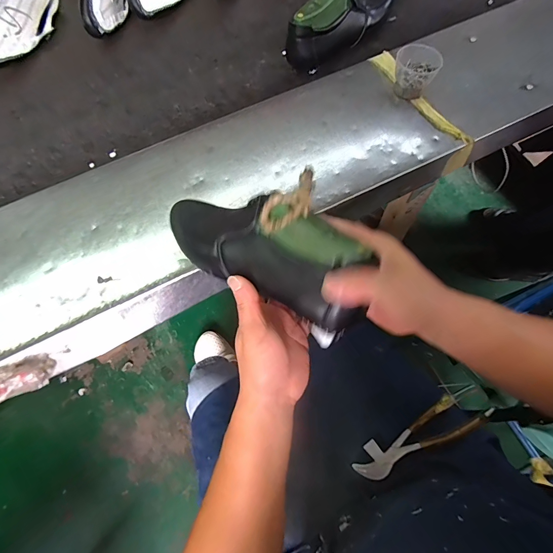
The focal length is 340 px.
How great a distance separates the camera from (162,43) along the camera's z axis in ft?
2.188

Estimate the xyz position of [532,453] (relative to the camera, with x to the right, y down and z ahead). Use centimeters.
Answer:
(55.1, 38.1, 73.1)

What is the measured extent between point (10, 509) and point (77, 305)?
3.051 feet

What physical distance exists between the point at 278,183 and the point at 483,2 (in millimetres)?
615

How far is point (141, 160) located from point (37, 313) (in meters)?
0.248

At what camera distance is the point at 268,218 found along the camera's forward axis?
0.315m

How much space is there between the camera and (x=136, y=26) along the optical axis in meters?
0.700

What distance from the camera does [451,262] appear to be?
1159mm

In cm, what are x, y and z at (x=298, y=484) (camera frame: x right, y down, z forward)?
(3.0, 28.7, 47.0)

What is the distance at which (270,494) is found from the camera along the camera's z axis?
0.305 m

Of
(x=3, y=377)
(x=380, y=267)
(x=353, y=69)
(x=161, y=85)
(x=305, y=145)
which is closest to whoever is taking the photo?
(x=380, y=267)

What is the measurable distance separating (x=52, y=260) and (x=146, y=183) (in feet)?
0.516

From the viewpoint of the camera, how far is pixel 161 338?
1114 millimetres

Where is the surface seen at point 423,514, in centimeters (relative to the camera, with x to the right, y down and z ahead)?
(15.2, 24.7, 35.2)

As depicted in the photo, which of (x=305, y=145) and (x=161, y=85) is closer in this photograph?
(x=305, y=145)

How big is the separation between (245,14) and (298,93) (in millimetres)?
318

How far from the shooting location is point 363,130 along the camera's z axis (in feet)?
1.654

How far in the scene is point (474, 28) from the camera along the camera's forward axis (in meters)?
0.569

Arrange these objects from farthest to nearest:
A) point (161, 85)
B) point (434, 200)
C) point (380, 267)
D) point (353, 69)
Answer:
1. point (434, 200)
2. point (161, 85)
3. point (353, 69)
4. point (380, 267)

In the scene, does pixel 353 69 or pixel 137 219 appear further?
pixel 353 69

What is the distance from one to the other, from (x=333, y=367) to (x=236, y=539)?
0.281 m

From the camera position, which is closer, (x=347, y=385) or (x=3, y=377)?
(x=3, y=377)

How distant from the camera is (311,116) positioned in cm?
51.7
